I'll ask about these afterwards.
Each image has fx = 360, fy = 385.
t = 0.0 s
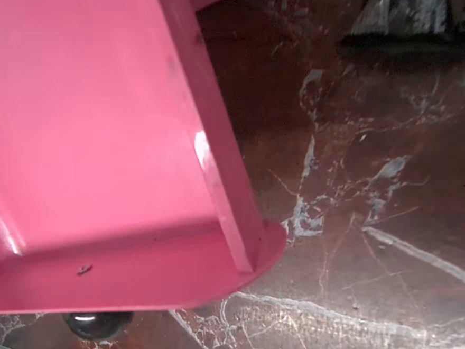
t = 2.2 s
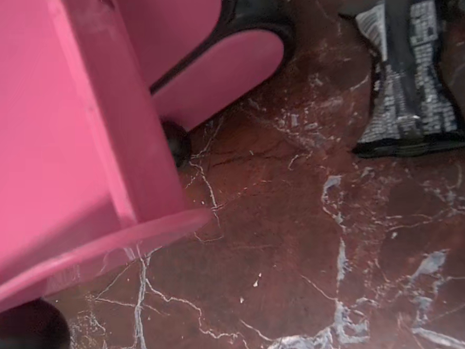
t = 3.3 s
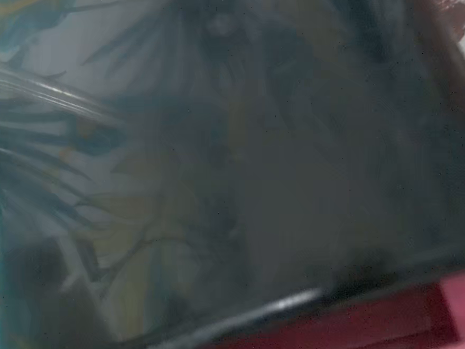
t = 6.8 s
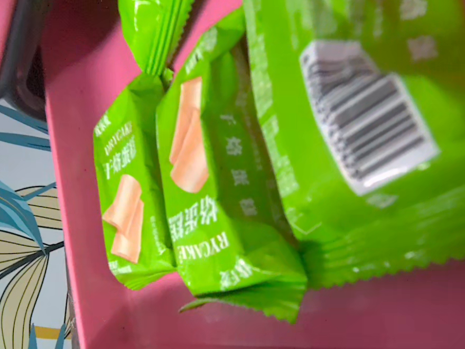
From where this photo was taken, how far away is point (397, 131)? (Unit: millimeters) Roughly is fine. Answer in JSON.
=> {"answer_mm": 64}
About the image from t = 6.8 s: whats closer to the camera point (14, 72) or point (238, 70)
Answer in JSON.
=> {"answer": "point (238, 70)"}
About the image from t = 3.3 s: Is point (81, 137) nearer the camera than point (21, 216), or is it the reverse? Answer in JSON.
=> {"answer": "point (81, 137)"}
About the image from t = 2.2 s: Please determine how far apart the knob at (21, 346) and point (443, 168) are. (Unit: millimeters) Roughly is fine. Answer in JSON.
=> {"answer_mm": 190}
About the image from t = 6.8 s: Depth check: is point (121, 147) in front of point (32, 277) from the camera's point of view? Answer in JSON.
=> {"answer": true}
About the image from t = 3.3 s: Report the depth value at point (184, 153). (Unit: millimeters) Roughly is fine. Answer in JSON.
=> {"answer_mm": 85}
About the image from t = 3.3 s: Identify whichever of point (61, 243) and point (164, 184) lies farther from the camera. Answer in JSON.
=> {"answer": "point (61, 243)"}
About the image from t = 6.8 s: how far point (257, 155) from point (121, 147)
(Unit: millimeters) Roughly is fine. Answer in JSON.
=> {"answer_mm": 60}
